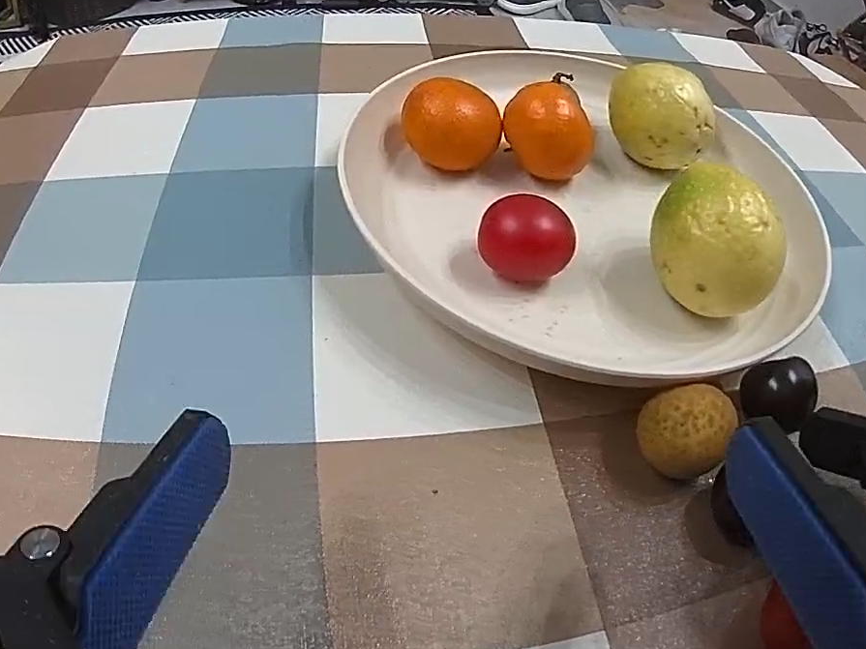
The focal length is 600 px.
### What's the depth to the cream plate near <608, 325>? No need to be exact.
roughly 23 centimeters

### Is it the tan fruit near <688, 426> or the red tomato near <527, 243> that's closer to the camera?
the tan fruit

### Could you tell me the width of the red tomato near <527, 243>? No need to be exact.
roughly 4 centimeters

